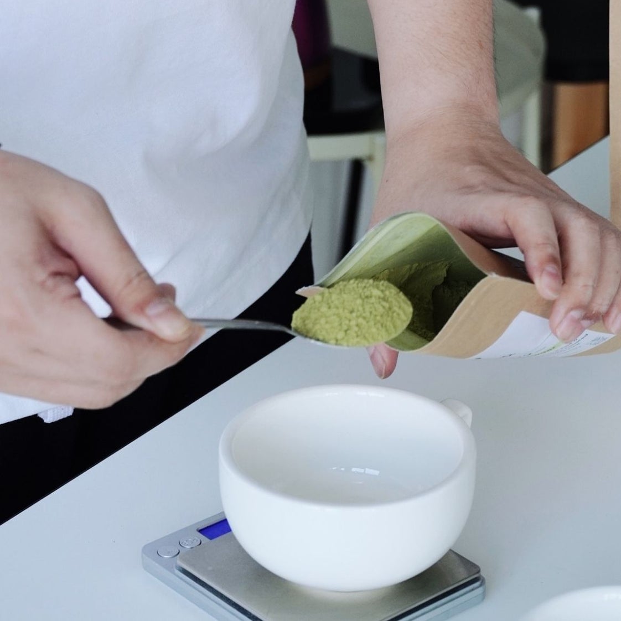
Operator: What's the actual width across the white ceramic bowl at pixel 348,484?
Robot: About 112 mm
